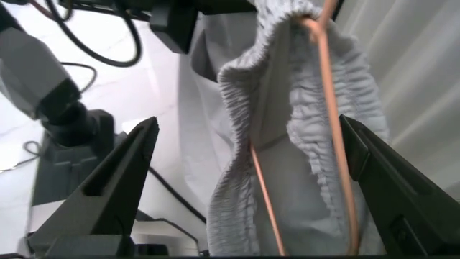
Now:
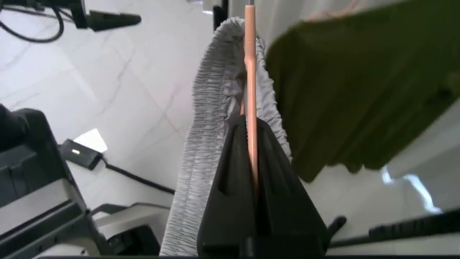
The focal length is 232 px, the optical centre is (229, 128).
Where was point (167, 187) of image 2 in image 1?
[195, 209]
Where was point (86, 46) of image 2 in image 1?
[167, 51]
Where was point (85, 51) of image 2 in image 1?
[165, 56]
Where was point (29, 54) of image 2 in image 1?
[120, 46]
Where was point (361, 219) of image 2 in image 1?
out of view
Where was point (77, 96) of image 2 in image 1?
[145, 95]
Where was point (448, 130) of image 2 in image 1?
out of view
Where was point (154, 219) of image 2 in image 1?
[173, 243]
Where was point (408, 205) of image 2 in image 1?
out of view
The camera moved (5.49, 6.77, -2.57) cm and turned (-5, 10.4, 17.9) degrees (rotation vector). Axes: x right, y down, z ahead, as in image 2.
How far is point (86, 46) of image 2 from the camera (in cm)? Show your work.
Same point in image 1: (167, 51)
Lens distortion: small
Corrected for the turn = (167, 51) rotated by (5, -10.4, -17.9) degrees = (90, 54)
Disparity in y = 54 - 46 = 8 px, too small to triangulate
Depth ~ 157.5 cm
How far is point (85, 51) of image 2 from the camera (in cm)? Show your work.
Same point in image 1: (165, 56)
Lens distortion: small
Corrected for the turn = (165, 56) rotated by (5, -10.4, -17.9) degrees = (89, 60)
Disparity in y = 60 - 51 = 9 px, too small to triangulate
Depth ~ 154.9 cm
